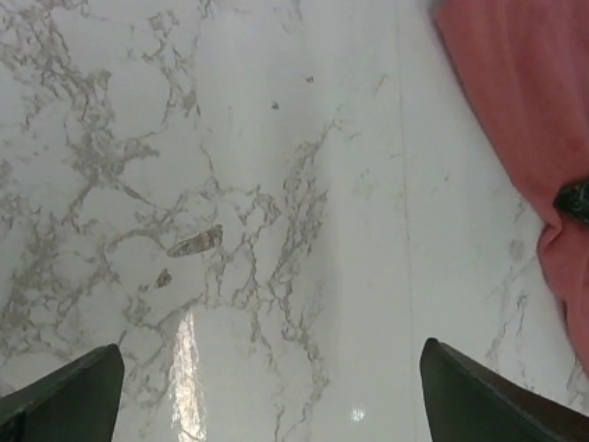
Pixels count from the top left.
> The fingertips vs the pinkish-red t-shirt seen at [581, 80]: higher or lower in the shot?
Lower.
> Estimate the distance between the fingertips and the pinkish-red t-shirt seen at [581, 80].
Roughly 0.294 m.
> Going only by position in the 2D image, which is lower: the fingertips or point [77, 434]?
Point [77, 434].
